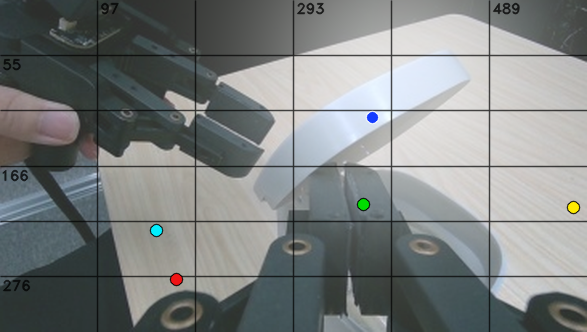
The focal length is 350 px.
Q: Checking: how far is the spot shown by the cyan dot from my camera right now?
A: Roughly 27.7 cm
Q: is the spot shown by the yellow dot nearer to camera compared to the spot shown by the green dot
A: No
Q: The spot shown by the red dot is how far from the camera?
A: Roughly 24.4 cm
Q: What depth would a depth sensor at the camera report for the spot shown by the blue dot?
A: Roughly 9.1 cm
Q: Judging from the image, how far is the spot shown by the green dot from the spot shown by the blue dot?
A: Roughly 2.4 cm
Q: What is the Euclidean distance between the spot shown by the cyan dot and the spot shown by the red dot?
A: Roughly 5.1 cm
